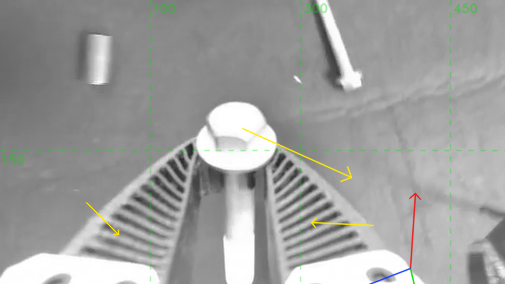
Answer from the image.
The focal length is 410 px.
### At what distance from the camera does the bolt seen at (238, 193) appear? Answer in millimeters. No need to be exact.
Depth: 116 mm.

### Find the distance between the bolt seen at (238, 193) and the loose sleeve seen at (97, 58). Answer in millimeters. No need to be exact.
202 mm

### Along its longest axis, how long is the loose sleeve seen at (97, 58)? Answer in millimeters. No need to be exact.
Roughly 34 mm at its longest.

